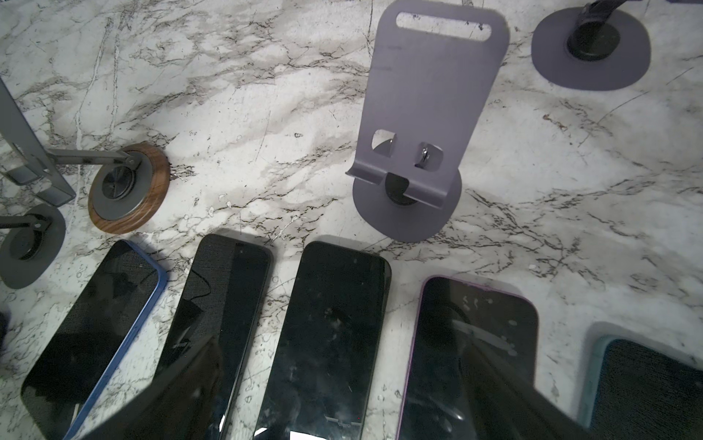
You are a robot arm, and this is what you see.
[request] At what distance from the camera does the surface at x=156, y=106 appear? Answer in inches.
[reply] roughly 11.6 in
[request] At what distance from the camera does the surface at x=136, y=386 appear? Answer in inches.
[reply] roughly 8.0 in
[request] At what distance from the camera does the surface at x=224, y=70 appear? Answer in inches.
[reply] roughly 11.4 in
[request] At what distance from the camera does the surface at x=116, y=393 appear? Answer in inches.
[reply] roughly 8.1 in
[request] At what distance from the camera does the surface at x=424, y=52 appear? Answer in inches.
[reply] roughly 4.7 in
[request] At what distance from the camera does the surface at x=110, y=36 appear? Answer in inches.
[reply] roughly 14.0 in
